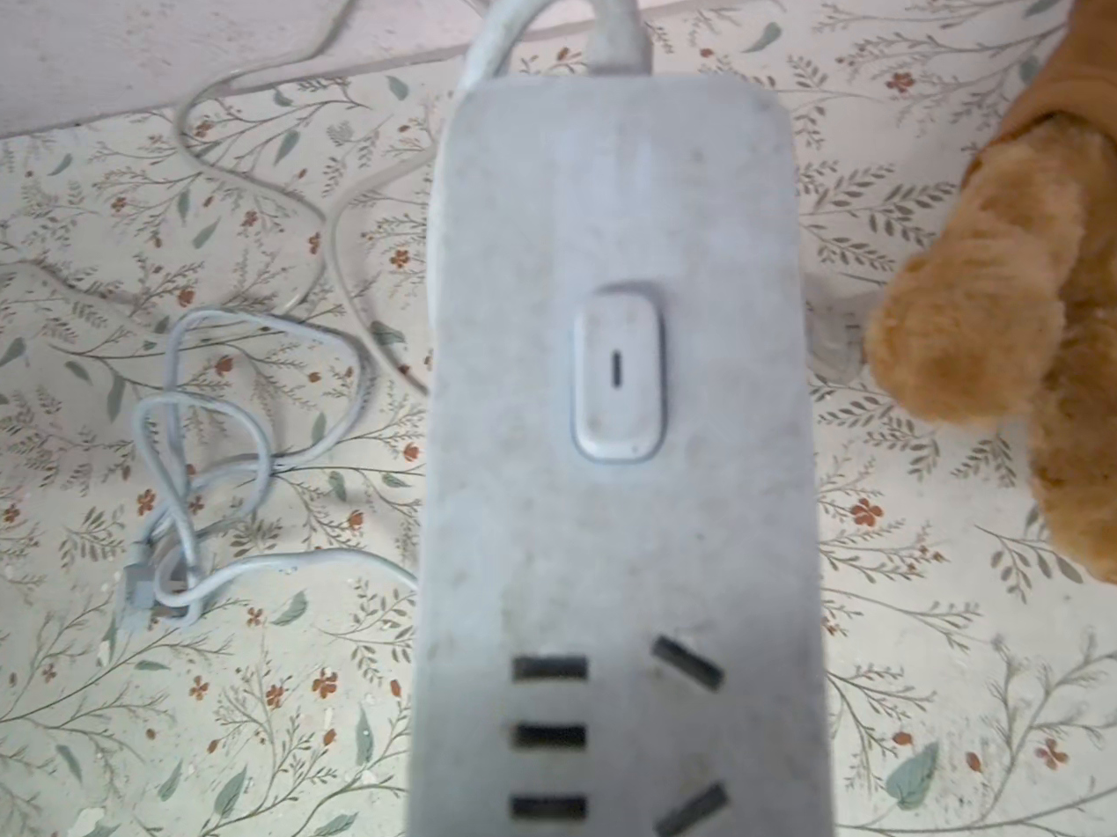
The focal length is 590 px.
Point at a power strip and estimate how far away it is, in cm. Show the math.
Location: (620, 514)
Opposite edges: (427, 491), (815, 491)
Apparent size = 815 - 427 = 388 px
True size ≈ 4.4 cm
Distance from the camera = focal length × true size / apparent size = 590 × 4.4 / 388 = 6.7 cm
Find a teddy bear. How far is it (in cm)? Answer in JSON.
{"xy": [1105, 348], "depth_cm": 22.6}
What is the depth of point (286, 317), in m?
0.432
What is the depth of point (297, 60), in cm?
49.1
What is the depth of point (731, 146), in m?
0.076
